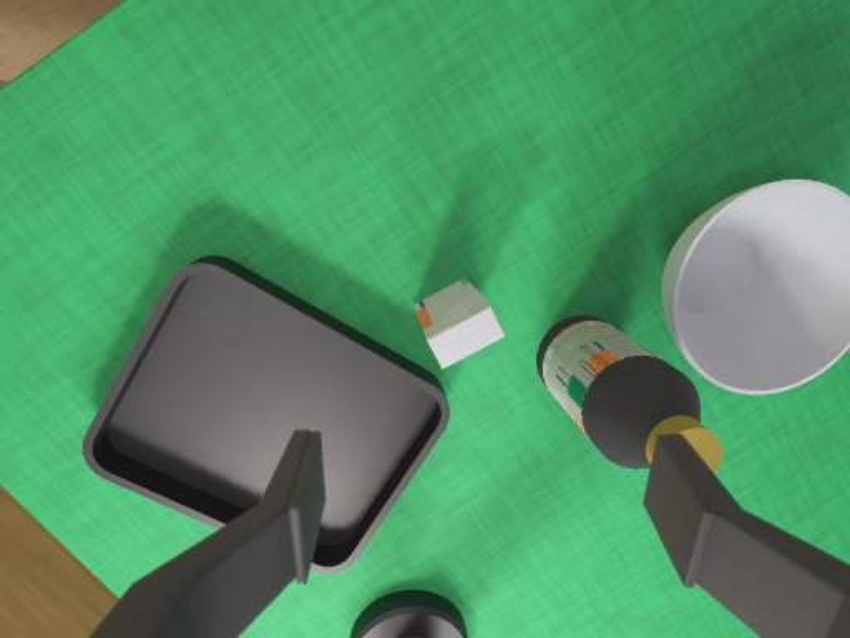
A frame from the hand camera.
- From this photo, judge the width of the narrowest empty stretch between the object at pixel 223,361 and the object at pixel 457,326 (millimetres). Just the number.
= 24
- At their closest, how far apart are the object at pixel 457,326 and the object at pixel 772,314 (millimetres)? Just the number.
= 97
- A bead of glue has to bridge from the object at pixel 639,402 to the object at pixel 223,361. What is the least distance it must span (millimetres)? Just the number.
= 65
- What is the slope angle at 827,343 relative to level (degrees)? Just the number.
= 76
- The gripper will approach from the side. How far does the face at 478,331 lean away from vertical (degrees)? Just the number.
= 90
